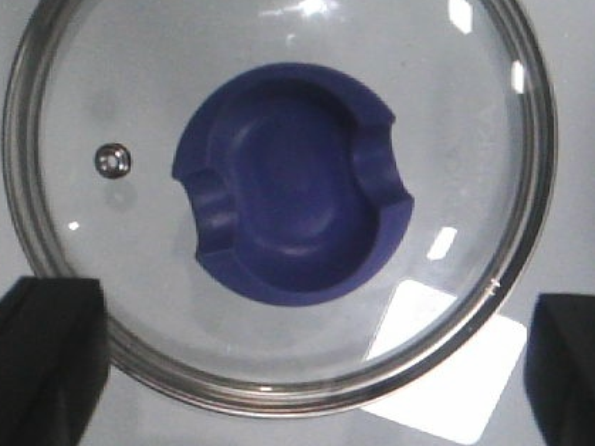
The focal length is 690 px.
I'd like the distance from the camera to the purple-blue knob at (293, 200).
18.1 cm

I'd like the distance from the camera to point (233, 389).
24.3 cm

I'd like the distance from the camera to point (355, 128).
17.2 cm

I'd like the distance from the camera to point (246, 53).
22.1 cm

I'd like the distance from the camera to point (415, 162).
23.2 cm

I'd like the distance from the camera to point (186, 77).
22.2 cm

